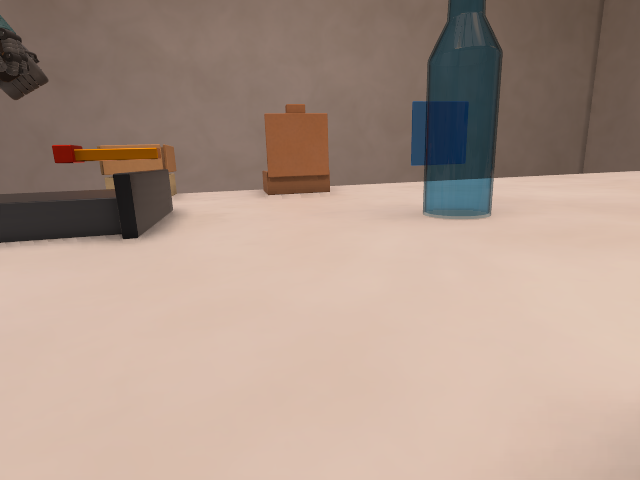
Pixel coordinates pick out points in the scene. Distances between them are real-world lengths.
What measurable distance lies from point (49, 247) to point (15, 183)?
3.342 metres

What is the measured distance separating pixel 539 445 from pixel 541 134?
455.3 cm

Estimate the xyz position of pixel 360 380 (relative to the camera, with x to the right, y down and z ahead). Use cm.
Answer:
(1.3, 4.6, 11.9)

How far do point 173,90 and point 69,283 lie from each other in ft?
10.456

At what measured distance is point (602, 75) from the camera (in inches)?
147.06

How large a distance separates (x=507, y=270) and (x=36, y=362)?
0.244 m

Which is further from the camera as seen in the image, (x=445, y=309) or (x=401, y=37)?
(x=401, y=37)

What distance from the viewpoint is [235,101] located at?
308.6cm

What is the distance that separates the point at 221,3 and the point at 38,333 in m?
3.443

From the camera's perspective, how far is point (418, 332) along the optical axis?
15.0 cm

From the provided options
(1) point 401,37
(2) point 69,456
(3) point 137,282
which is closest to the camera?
(2) point 69,456

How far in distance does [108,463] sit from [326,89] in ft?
11.322

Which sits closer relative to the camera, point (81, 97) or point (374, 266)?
point (374, 266)

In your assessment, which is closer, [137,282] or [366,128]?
[137,282]

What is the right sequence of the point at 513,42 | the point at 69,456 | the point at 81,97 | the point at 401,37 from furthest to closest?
the point at 513,42 > the point at 401,37 > the point at 81,97 > the point at 69,456

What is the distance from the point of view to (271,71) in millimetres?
3102

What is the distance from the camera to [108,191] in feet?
1.539

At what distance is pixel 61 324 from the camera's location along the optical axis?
169mm

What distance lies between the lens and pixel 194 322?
0.546ft

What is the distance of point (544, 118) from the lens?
380.3cm

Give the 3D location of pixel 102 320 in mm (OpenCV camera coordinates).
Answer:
(-104, 38, 172)

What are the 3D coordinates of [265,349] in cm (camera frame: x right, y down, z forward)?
(-2.1, 4.3, 14.0)

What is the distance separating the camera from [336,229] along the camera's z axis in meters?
0.376
